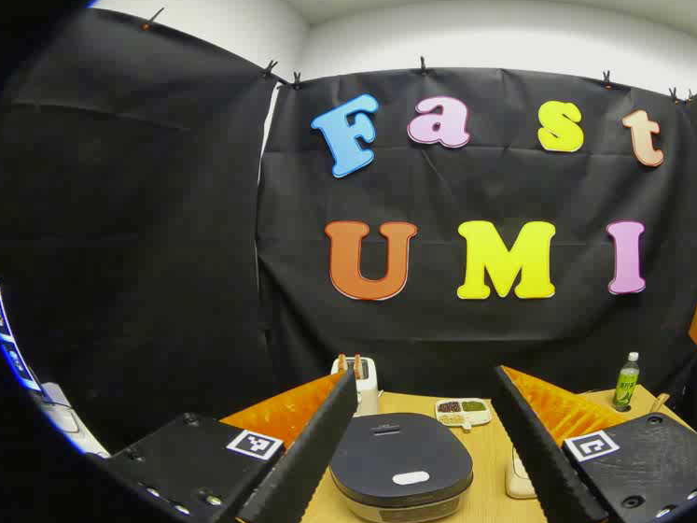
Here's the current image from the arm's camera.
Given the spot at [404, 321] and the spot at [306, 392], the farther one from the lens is the spot at [404, 321].
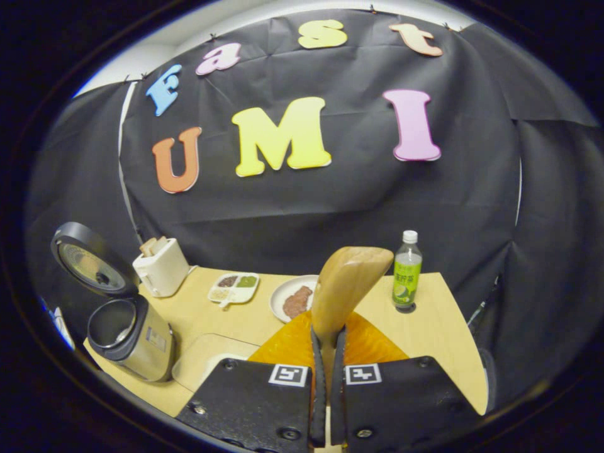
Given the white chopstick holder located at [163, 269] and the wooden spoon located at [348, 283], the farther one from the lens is the white chopstick holder.
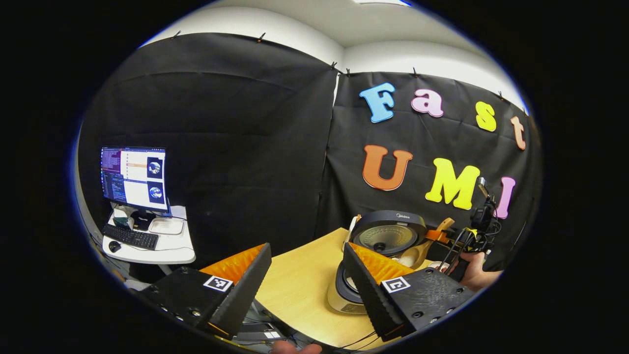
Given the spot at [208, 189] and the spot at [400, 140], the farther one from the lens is the spot at [400, 140].
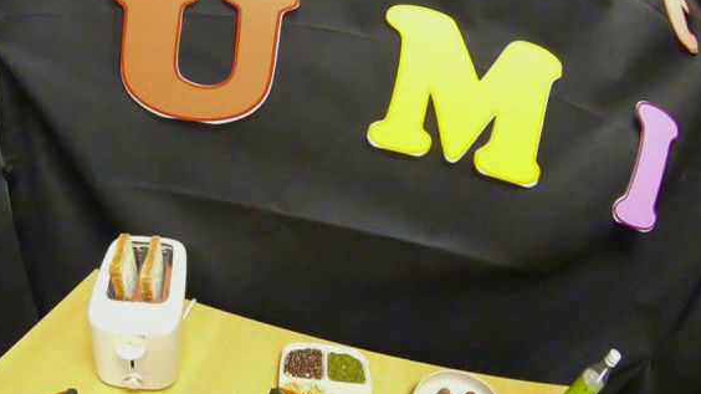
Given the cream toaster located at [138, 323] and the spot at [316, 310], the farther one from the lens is the spot at [316, 310].
